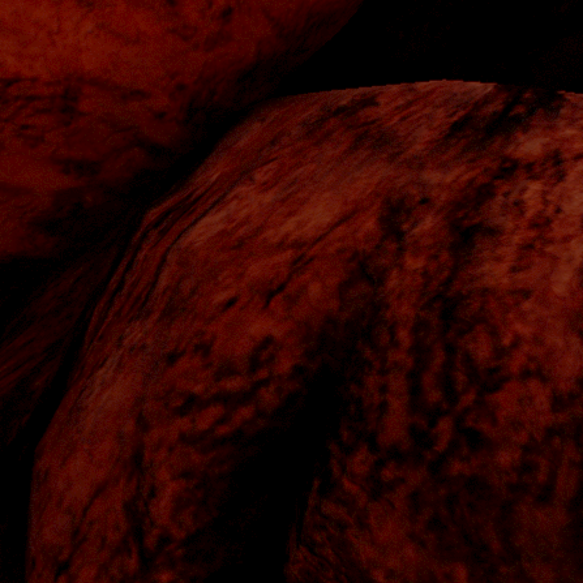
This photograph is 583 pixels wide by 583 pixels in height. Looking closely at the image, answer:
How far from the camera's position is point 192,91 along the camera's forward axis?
374cm

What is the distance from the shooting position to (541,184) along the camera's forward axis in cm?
197

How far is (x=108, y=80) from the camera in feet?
10.9

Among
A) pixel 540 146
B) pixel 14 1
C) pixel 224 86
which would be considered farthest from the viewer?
pixel 224 86

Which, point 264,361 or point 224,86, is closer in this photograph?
point 264,361

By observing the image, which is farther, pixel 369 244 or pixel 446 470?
pixel 369 244

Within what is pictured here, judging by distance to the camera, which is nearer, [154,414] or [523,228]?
[523,228]

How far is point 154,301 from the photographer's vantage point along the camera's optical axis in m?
2.57

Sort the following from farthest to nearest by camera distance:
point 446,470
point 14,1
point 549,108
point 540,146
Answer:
point 14,1 → point 549,108 → point 540,146 → point 446,470

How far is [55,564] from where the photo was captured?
6.80 feet

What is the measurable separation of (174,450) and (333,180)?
1712mm

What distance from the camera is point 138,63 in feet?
10.9

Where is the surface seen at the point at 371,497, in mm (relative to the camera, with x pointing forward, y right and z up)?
(1548, 296, -756)

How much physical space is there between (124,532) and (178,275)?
1.32 metres

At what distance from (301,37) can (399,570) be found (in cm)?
424

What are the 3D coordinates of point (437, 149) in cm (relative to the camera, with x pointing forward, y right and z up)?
(244, 88, 85)

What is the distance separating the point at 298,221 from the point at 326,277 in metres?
0.46

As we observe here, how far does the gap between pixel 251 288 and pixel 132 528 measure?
119 cm

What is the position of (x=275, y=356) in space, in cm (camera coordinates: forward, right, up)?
(199, -7, -31)

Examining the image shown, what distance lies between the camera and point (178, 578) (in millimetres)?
1853

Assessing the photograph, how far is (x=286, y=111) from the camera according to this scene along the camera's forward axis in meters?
3.69

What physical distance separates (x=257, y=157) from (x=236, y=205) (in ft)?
2.19

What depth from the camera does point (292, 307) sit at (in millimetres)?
2034
